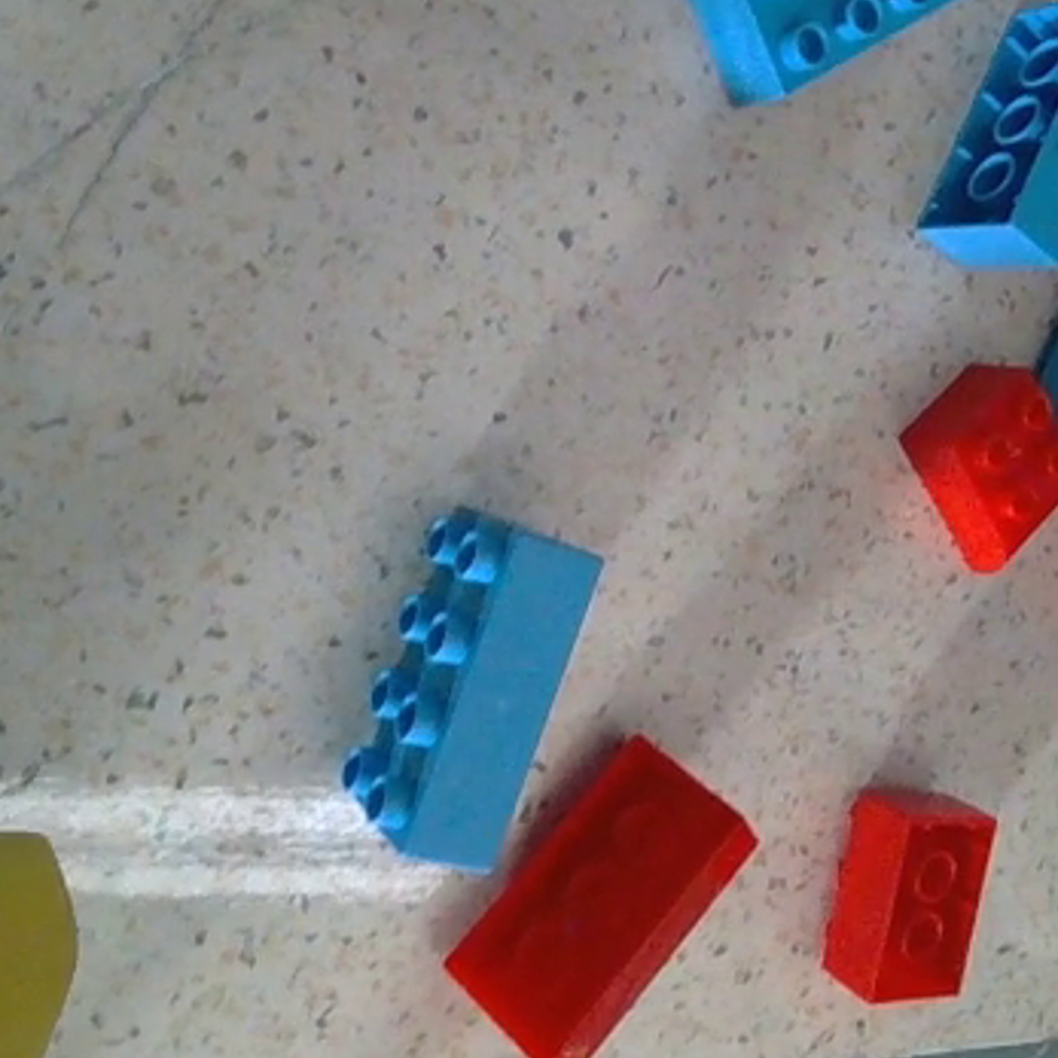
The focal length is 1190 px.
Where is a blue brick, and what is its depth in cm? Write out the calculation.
Position in the image: (471, 687)
Edge pixels: (408, 854), (522, 529)
Size in the image = sqrt((522 - 408)^2 + (854 - 529)^2) = 344 px
Physical size ≈ 6.3 cm
Depth = focal length * physical size / size in the image = 1190 * 6.3 / 344 = 21.8 cm
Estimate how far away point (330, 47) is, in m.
0.22
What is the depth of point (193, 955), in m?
0.23
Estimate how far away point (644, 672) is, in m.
0.27
